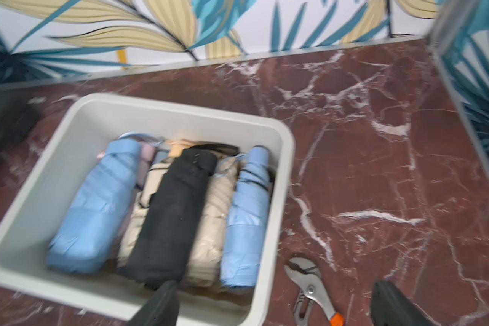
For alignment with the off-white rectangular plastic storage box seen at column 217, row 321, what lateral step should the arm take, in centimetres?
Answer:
5.6 to the left
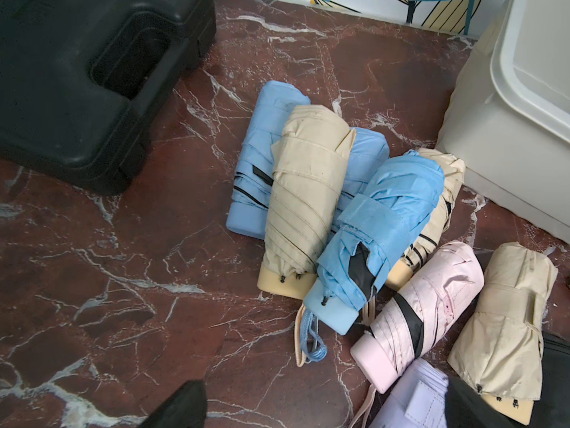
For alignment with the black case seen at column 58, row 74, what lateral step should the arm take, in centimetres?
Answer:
20.9 to the left
